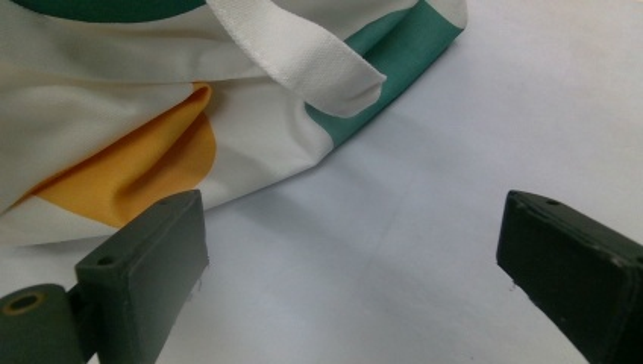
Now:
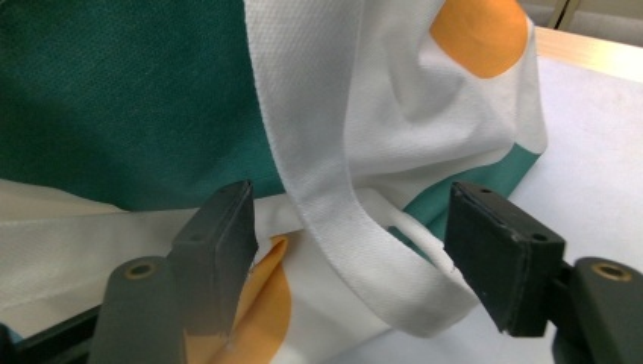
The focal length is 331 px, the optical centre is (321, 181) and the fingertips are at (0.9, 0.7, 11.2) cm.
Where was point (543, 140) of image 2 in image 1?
[463, 16]
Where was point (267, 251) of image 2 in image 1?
[189, 95]
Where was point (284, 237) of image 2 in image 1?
[207, 85]
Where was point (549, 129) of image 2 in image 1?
[470, 11]
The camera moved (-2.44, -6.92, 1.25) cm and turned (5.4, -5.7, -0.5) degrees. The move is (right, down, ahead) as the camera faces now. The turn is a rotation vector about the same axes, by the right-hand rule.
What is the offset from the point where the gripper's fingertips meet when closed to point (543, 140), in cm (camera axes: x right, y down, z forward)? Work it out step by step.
Same point in image 1: (463, 16)
Lens distortion: small
Corrected for the turn = (463, 16) rotated by (-5.4, 5.7, 0.5) degrees = (498, 48)
Shift in y = 48 - 140 = -92 px
Pixels from centre = 48 - 181 = -133 px
Depth = (focal length * move down - pixels from centre * move ahead) / shift = (331 * (-6.92) - (-133) * 1.25) / (-92) = (-2290.52 - (-166.25)) / (-92) = -2124.27 / (-92) = 23.1 cm
Right of the camera: about 15.7 cm
Down from the camera: about -2.9 cm
From the fingertips = (right, down, depth) - fingertips = (15.7, -2.9, 23.1) - (0.9, 0.7, 11.2) = (14.8, -3.6, 11.9) cm
Between the fingers? no
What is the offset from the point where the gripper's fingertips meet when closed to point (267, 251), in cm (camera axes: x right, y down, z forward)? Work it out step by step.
Same point in image 1: (189, 95)
Lens distortion: small
Corrected for the turn = (189, 95) rotated by (-5.4, 5.7, 0.5) degrees = (229, 129)
Shift in y = 129 - 251 = -122 px
Pixels from centre = 129 - 181 = -52 px
Depth = (focal length * move down - pixels from centre * move ahead) / shift = (331 * (-6.92) - (-52) * 1.25) / (-122) = (-2290.52 - (-65)) / (-122) = -2225.52 / (-122) = 18.2 cm
Right of the camera = (x - centre x) * depth / focal length = (267 - 321) * 18.2 / 331 = -3.0 cm
Down from the camera = (y - centre y) * depth / focal length = (251 - 181) * 18.2 / 331 = 3.8 cm
From the fingertips = (right, down, depth) - fingertips = (-3.0, 3.8, 18.2) - (0.9, 0.7, 11.2) = (-3.9, 3.1, 7.0) cm
Between the fingers? no
